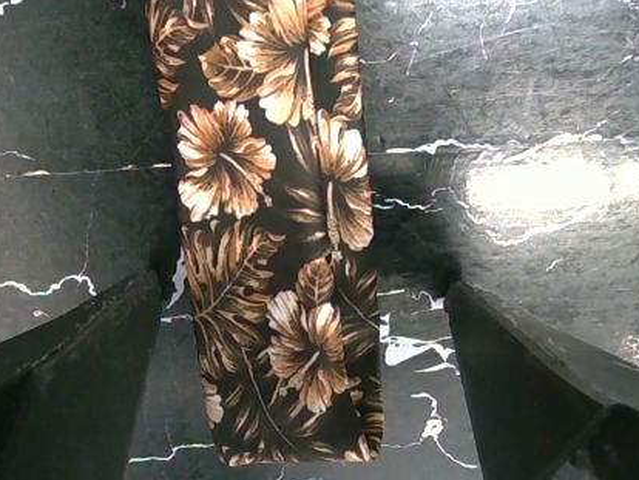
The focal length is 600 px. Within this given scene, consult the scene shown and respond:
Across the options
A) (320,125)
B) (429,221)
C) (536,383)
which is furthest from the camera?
(429,221)

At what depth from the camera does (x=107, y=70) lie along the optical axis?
132mm

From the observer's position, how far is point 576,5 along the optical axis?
12.8 cm

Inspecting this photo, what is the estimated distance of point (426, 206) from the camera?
0.145m

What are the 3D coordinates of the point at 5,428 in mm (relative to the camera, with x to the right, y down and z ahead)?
(-41, 25, 79)

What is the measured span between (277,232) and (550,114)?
6.8cm

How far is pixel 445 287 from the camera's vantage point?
15.4 cm

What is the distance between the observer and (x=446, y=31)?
0.129 m

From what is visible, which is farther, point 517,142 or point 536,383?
point 517,142

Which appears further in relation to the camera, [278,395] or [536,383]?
[278,395]

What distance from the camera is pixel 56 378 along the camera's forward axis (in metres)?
0.091

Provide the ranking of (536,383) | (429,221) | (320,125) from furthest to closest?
(429,221), (320,125), (536,383)

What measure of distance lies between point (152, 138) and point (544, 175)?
0.303ft

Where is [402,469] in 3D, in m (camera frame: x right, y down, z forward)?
(0.024, 0.066, 0.176)

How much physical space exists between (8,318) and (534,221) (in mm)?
136

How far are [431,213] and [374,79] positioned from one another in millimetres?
35

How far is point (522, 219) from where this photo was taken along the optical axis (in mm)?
147

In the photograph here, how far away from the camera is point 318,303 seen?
0.419ft

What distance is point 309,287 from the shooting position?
0.128 metres

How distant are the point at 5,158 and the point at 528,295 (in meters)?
0.132

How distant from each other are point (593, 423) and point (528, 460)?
0.024 metres

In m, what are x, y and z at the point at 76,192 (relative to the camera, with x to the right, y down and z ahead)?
(-0.058, -0.011, 0.143)
